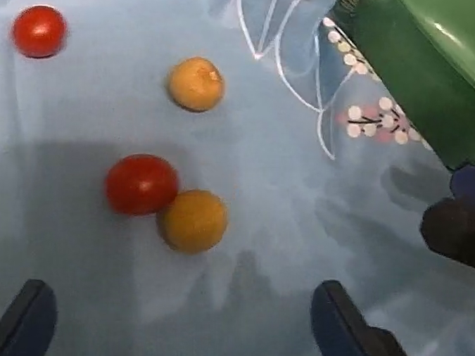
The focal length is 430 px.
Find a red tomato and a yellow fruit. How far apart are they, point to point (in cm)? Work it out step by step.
Red tomato: at (143, 183), depth ≈ 16.6 cm
Yellow fruit: at (194, 221), depth ≈ 16.5 cm
Difference across the image ≈ 2.4 cm
Depth difference = 16.6 - 16.5 = 0.1 cm
Straight-line distance = √(difference across the image² + depth difference²) = √(2.4² + 0.1²) = 2.4 cm
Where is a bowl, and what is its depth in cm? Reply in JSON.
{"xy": [471, 76], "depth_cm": 18.2}
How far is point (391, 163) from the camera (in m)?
0.21
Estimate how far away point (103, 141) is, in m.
0.20
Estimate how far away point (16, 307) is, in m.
0.09
